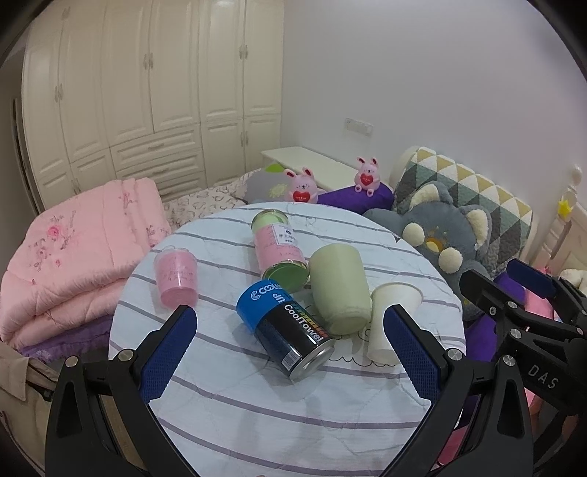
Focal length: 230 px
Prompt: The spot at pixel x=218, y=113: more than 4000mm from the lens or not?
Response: nope

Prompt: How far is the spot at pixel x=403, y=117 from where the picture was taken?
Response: around 100.2cm

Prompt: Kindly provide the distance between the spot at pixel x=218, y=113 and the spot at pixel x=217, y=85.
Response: around 25.4cm

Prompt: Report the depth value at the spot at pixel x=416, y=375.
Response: around 6.9cm

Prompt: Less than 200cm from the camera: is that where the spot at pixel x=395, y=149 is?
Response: yep

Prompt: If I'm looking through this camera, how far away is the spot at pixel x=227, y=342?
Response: around 25.6cm

